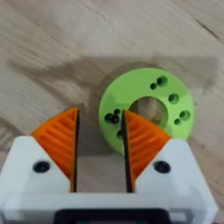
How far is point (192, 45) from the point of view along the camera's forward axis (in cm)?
22.5

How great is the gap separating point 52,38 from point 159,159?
0.478 feet

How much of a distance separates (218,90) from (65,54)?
0.15 m

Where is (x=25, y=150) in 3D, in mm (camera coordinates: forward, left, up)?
(142, 55, -24)

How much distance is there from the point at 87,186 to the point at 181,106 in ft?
0.40

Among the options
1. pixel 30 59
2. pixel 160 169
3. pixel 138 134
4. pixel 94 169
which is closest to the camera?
pixel 160 169

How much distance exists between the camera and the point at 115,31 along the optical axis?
216 mm

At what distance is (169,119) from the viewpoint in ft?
0.74

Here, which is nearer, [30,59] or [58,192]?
[58,192]

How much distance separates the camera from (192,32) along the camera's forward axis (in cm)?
22.4

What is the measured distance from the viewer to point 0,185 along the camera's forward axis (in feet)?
0.39

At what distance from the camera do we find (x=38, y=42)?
8.30 inches

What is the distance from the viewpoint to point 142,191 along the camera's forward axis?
0.389 ft

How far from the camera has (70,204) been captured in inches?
4.25

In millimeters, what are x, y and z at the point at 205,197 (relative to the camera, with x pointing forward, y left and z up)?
(117, -47, -43)

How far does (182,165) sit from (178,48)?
0.13 meters

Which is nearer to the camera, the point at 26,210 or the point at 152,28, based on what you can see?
the point at 26,210
